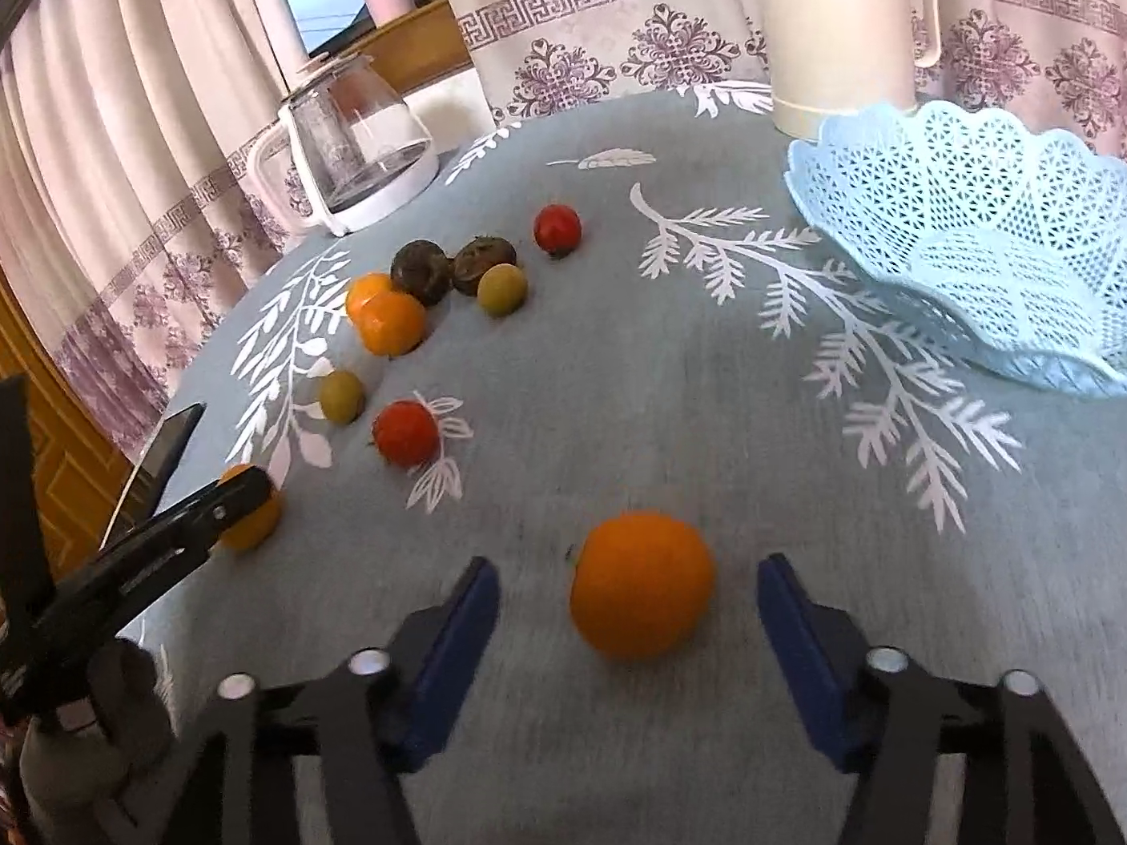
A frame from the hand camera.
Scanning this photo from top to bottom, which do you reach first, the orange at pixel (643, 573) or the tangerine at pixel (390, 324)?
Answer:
the tangerine
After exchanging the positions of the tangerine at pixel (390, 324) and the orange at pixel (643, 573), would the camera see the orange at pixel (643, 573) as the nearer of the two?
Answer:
no
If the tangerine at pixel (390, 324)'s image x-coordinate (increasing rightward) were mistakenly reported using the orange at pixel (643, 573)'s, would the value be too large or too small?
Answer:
too large
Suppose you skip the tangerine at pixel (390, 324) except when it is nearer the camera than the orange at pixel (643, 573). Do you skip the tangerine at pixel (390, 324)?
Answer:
yes
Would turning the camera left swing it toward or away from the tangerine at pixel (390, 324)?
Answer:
toward
